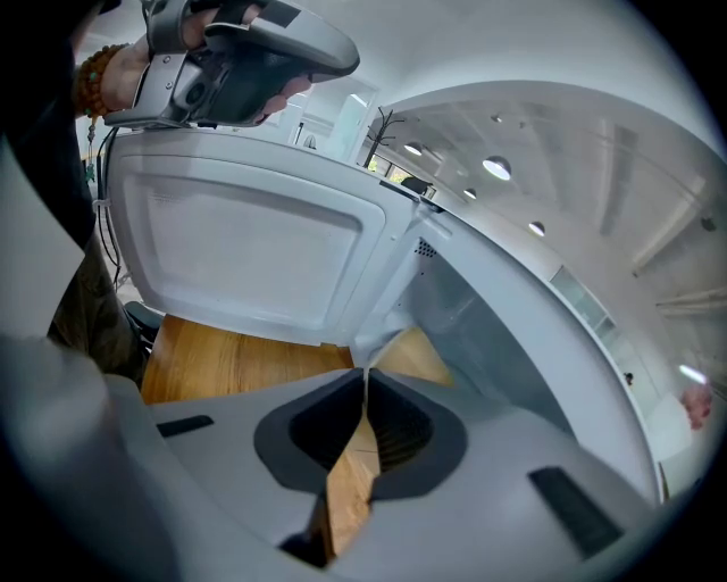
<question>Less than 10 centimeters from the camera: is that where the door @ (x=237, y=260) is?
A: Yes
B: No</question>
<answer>B</answer>
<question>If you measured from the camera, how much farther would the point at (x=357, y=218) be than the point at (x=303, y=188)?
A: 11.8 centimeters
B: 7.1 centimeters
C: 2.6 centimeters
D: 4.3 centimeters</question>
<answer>C</answer>
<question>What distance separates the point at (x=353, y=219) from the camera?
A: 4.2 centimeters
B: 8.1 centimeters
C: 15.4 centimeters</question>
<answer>C</answer>
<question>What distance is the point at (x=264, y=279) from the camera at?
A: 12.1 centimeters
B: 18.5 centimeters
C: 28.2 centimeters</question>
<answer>B</answer>
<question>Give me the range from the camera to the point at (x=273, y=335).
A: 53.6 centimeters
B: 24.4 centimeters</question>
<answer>B</answer>
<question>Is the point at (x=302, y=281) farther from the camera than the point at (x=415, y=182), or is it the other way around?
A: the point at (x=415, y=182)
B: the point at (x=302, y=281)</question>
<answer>A</answer>
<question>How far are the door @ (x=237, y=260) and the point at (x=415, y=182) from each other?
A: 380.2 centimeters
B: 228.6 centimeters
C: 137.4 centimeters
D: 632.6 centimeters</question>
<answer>C</answer>
